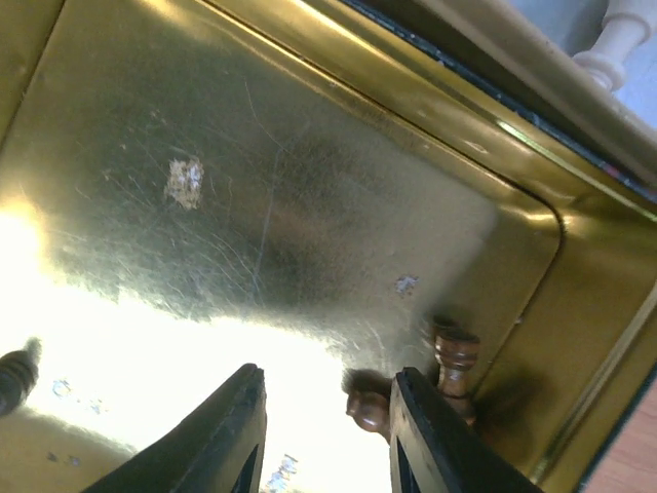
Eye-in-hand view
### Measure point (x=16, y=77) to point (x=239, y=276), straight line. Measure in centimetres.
Around 8.0 centimetres.

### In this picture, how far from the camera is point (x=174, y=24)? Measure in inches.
Looks like 4.5 inches.

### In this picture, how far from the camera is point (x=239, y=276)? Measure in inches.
Estimated at 5.0 inches.

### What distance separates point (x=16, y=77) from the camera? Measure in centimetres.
Looks like 10.6 centimetres.

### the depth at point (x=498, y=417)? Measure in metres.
Around 0.127 metres.

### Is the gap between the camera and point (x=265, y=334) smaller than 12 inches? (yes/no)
Yes.

